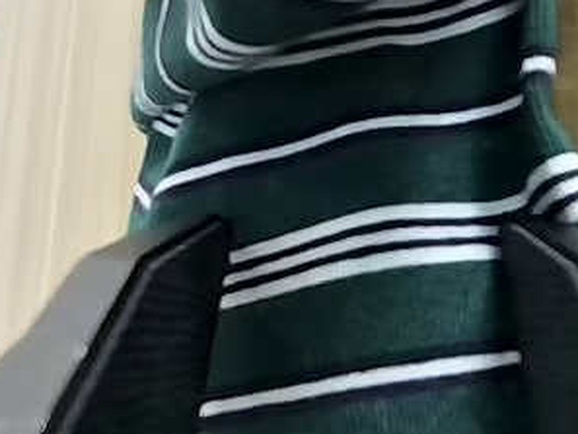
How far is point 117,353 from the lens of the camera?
0.067m

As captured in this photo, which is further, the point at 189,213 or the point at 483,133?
the point at 189,213

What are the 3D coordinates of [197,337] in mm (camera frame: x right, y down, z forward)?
(-13, 18, 92)

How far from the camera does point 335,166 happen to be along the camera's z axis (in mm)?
105

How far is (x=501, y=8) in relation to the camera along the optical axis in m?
0.090

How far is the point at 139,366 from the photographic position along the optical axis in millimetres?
72

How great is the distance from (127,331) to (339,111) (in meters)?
0.055

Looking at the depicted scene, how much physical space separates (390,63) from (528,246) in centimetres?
4.0

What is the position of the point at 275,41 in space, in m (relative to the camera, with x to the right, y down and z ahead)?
(-0.002, -0.032, 0.104)

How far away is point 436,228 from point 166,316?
44 millimetres

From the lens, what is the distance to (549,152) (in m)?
0.089

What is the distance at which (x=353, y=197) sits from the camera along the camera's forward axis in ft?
0.336

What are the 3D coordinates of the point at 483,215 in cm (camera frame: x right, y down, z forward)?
(3.2, 0.0, 9.3)

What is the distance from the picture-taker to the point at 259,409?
0.377 feet

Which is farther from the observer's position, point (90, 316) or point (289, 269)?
point (289, 269)

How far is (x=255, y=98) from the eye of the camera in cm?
11.9

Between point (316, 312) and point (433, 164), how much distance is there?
0.108ft

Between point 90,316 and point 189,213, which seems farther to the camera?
point 189,213

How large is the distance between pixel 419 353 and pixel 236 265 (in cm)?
3.9

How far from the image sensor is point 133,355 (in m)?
0.071
